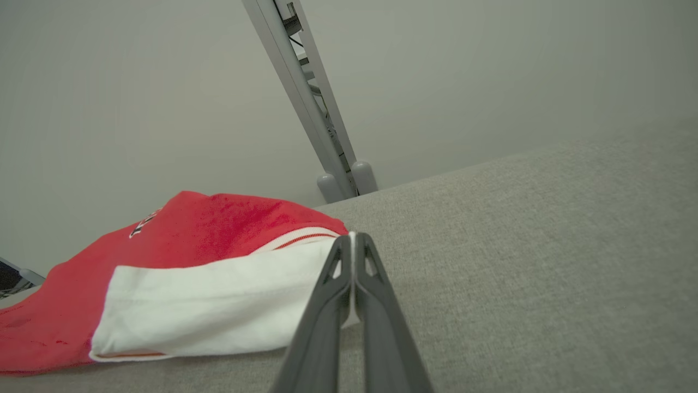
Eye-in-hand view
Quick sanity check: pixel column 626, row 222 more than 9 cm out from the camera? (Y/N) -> Y
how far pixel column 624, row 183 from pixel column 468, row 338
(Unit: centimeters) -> 14.6 cm or so.
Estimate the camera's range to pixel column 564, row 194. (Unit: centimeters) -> Pixel column 564, row 194 sits about 17.5 cm away.
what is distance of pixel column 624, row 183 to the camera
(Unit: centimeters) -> Maybe 16.4 cm.
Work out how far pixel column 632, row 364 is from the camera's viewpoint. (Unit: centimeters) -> Roughly 9.8 cm.
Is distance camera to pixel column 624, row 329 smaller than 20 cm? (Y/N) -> Y
